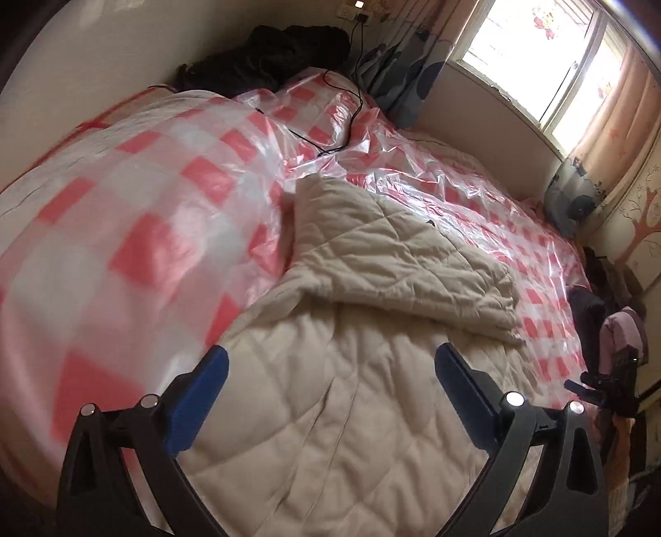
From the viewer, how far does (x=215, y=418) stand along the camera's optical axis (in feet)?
0.506

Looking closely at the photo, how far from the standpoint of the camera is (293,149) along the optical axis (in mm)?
458

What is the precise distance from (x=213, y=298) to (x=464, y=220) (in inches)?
27.09

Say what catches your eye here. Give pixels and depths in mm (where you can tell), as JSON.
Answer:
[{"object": "window", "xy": [537, 54]}, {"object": "beige quilted jacket", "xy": [372, 413], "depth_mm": 197}, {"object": "black cable", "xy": [337, 149]}]

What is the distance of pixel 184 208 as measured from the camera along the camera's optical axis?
178 millimetres

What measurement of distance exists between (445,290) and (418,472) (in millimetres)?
224

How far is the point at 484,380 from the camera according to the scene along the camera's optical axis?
0.241ft

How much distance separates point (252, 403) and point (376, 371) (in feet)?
0.392

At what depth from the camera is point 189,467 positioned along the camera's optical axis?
121 millimetres

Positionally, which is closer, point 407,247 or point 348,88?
point 407,247

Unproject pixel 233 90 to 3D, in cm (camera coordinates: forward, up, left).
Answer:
(43.4, 42.7, 22.2)

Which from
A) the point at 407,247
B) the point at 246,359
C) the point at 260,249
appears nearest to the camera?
the point at 246,359

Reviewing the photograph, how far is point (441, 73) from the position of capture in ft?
2.468

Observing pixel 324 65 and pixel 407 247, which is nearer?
pixel 407 247

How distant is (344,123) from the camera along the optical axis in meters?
0.649

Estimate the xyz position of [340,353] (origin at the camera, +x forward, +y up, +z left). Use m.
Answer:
(0.234, -0.072, -0.010)

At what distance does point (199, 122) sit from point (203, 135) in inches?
1.36

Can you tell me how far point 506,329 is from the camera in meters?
0.341
